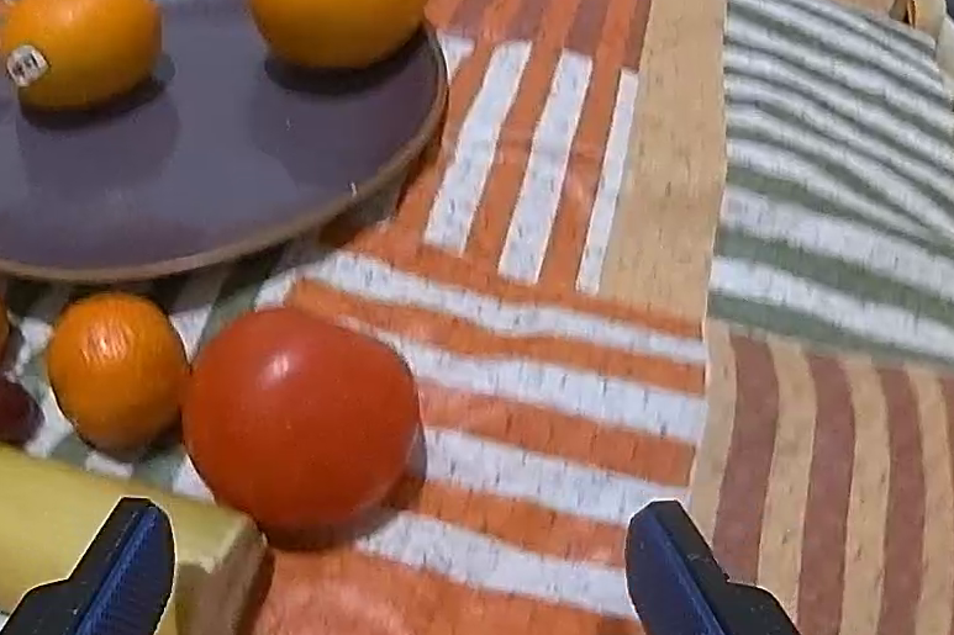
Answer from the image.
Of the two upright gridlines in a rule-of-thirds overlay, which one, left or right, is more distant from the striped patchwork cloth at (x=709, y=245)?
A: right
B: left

B: left

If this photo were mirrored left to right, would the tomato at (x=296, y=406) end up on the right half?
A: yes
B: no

A: yes

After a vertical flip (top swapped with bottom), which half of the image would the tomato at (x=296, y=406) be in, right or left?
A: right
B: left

B: left

